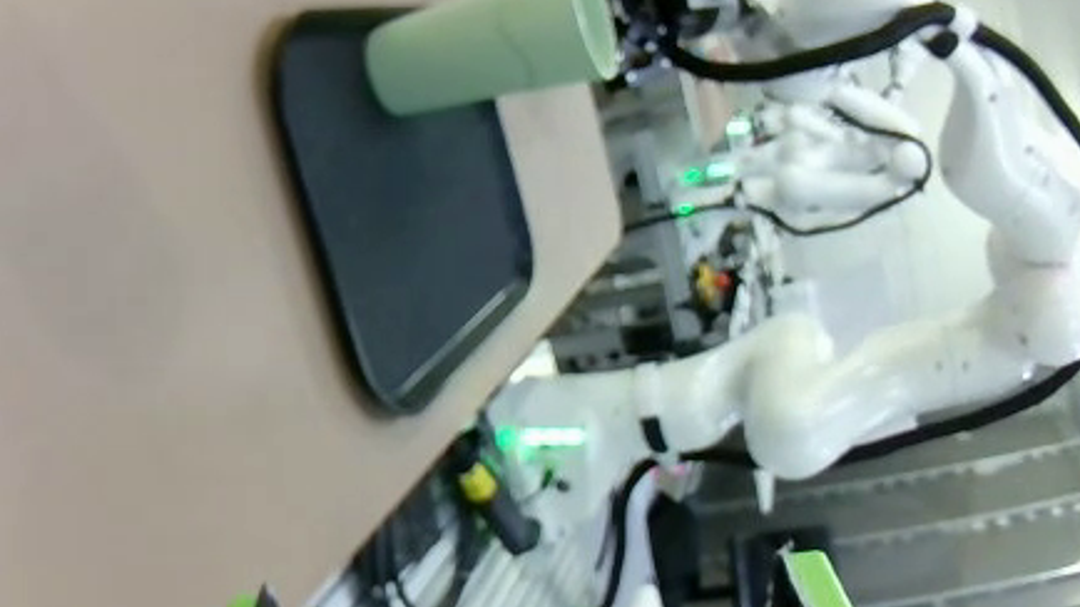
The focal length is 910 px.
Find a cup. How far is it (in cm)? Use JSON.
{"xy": [533, 28], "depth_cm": 55.3}
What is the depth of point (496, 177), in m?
0.798
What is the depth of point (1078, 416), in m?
4.159
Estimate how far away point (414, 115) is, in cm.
66.7
